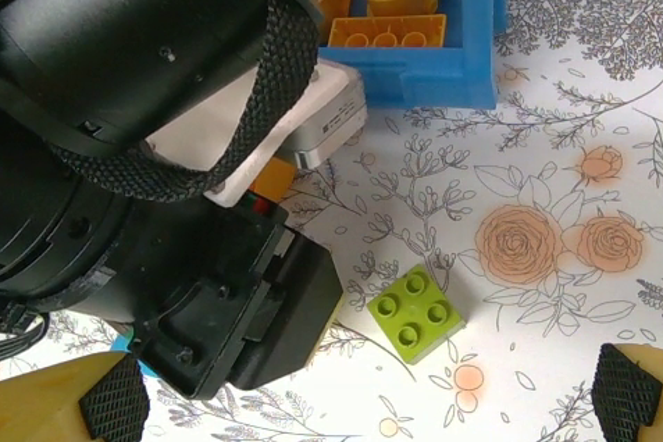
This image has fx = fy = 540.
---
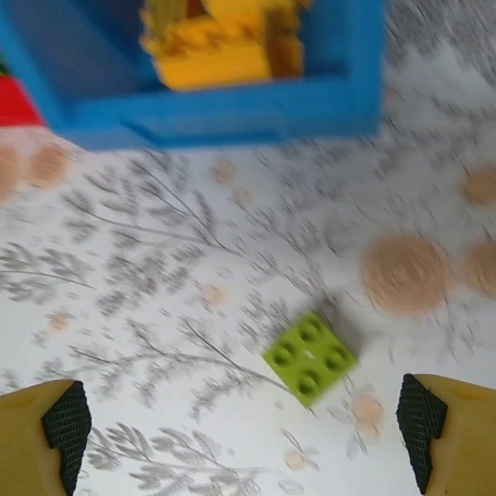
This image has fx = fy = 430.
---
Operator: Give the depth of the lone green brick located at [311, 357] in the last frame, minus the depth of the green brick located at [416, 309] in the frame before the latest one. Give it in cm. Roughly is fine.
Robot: -5
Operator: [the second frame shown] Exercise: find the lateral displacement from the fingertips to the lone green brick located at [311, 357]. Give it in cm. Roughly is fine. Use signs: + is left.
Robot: -3
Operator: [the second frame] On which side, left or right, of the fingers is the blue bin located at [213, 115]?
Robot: left
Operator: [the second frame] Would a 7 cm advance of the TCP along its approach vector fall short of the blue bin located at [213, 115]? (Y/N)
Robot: Y.
